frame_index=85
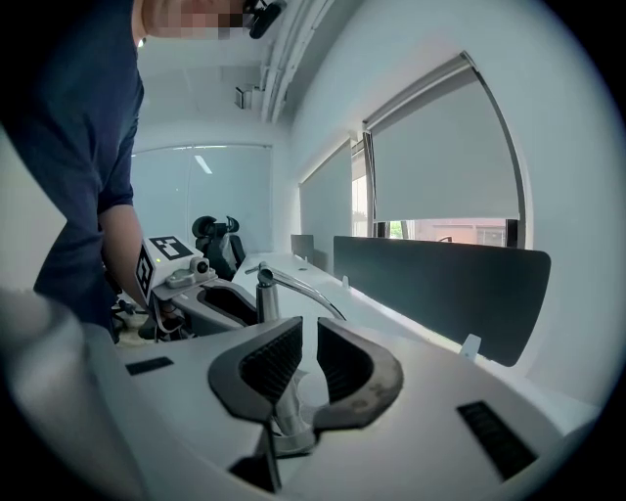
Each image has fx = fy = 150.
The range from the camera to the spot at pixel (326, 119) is 39.4 inches.
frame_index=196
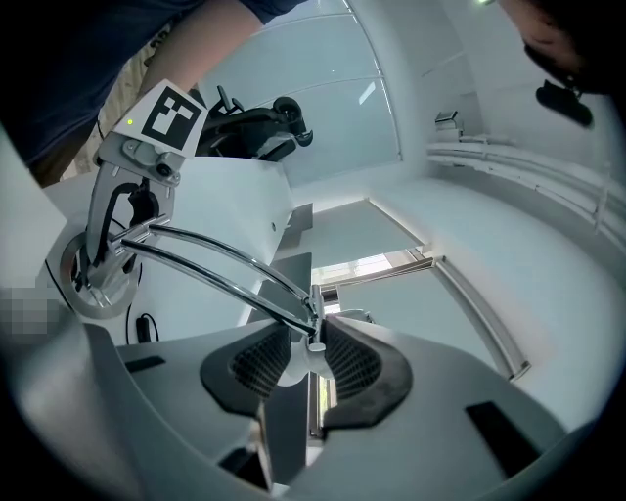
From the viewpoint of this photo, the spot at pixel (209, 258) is 16.3 inches away.
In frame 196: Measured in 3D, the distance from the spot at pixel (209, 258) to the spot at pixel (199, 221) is 4.8 inches.
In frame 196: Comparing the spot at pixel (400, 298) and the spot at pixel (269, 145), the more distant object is the spot at pixel (269, 145).
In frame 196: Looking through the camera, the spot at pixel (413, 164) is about 67.9 inches away.
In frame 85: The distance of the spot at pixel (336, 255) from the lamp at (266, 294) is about 27.5 inches.
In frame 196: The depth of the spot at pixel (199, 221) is 15.6 inches.
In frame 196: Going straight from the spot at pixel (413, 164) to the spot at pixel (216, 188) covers 94.3 inches.
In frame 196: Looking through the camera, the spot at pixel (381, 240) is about 41.0 inches away.
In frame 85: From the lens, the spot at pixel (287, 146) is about 80.1 inches away.
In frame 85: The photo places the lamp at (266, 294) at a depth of 5.2 inches.
